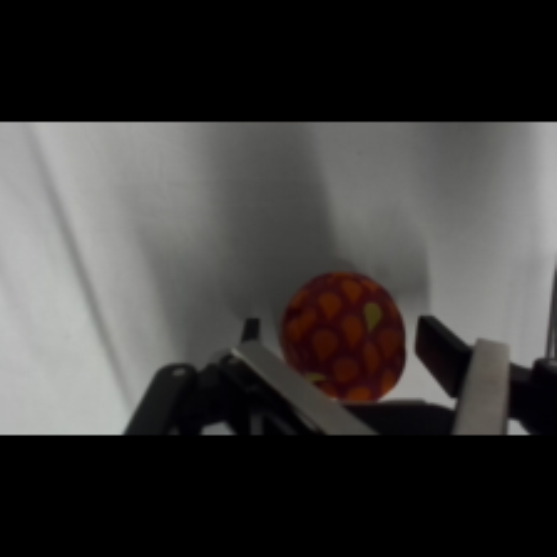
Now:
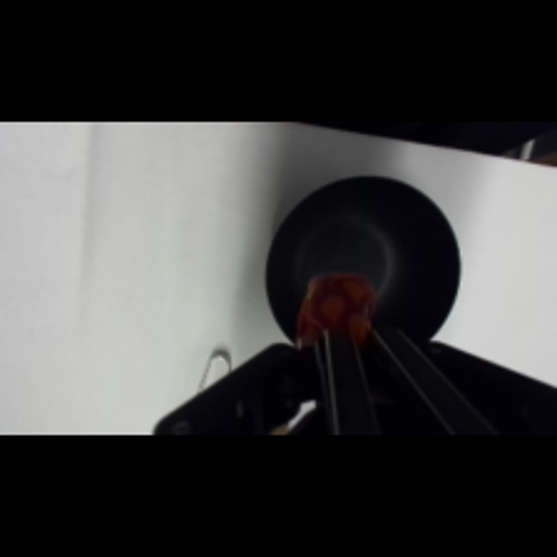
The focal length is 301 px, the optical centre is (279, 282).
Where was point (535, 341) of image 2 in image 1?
out of view
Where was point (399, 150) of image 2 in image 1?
out of view
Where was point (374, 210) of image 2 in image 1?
out of view
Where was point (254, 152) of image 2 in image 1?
out of view
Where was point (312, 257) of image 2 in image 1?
out of view
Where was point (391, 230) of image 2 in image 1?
out of view
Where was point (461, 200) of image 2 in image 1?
out of view
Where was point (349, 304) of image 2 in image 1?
moved
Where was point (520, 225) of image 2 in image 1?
out of view
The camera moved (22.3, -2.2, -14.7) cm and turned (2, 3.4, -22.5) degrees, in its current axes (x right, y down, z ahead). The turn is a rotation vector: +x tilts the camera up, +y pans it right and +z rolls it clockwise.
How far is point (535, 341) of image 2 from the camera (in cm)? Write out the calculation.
In image 1: out of view, so can't triangulate
Depth by eye ≈ 35.6 cm
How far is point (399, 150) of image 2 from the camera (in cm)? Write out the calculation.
In image 1: out of view, so can't triangulate
Depth by eye ≈ 31.1 cm
